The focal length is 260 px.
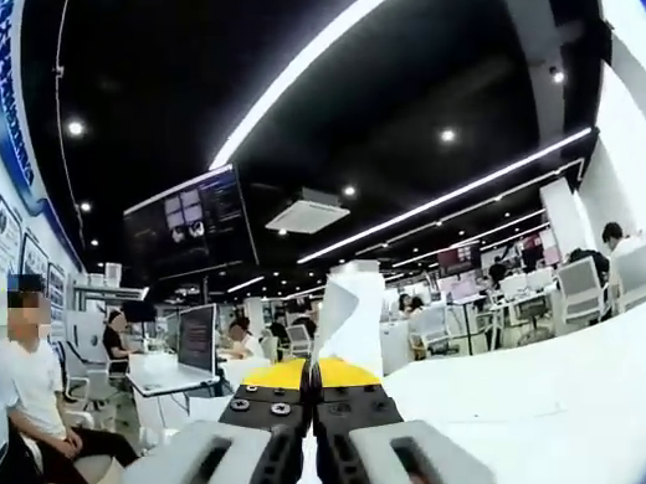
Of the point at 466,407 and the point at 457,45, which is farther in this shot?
the point at 457,45

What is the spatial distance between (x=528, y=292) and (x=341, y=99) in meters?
2.857

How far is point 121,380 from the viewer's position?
235.1 centimetres

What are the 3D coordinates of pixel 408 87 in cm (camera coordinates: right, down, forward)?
(78.5, -139.2, 199.7)

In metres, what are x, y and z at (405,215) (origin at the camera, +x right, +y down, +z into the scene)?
(1.311, -0.422, 4.024)

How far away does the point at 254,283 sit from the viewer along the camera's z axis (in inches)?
190.32

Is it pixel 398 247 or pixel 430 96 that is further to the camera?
pixel 398 247

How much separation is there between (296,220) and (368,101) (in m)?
1.871

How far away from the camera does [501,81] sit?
5.794 ft

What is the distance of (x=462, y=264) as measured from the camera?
2.612 meters

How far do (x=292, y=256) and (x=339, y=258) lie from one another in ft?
3.028

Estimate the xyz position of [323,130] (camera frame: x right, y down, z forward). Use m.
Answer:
(0.015, -1.102, 2.451)

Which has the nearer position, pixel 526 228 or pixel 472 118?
pixel 472 118

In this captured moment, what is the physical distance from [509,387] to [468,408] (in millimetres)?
140

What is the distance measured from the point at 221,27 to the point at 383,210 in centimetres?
336.8

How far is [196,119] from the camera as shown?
2.022 m

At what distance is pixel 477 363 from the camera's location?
0.787m

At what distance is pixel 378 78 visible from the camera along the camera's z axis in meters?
1.914

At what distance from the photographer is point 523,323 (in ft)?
8.281

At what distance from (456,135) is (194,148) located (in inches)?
113.35

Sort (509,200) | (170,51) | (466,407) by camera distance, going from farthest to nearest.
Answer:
(509,200) > (170,51) > (466,407)

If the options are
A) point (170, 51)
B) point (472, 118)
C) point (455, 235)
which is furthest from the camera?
point (455, 235)

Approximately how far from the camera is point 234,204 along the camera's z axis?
0.815 m
